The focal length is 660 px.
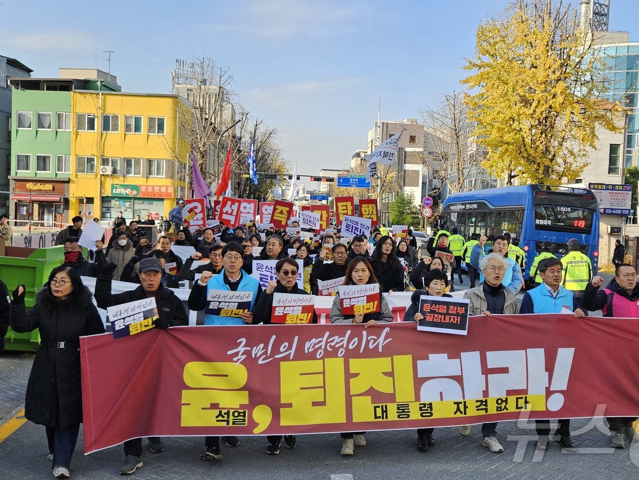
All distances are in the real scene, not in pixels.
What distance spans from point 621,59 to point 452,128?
2792 cm

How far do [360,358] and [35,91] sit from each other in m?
54.0

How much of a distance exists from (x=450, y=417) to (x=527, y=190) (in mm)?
17728

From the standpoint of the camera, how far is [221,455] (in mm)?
5832

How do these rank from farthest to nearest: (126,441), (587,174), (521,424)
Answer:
(587,174) → (521,424) → (126,441)

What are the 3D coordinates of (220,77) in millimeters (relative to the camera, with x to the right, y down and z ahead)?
(-6107, -10020, 40917)

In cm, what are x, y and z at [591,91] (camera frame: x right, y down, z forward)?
(1181, -646, 2846)

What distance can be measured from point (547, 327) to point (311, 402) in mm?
2360

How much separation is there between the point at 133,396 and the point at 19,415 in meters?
2.12

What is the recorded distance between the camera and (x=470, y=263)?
59.0 ft

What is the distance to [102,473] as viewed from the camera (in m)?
5.48

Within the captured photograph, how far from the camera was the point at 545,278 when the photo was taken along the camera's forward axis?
21.3 feet

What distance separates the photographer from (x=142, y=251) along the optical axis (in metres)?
12.5

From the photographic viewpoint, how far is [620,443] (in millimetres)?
6246

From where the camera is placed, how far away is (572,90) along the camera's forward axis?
2935 cm

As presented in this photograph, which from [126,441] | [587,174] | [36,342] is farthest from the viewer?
[587,174]

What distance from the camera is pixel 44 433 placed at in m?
6.44

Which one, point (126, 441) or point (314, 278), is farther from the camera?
point (314, 278)

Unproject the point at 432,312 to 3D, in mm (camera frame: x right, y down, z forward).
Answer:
(1047, 667, 6112)

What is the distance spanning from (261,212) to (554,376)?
784 inches

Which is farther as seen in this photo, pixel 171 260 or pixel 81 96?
pixel 81 96

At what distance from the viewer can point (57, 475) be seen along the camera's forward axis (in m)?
5.31

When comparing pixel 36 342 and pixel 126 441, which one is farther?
pixel 36 342
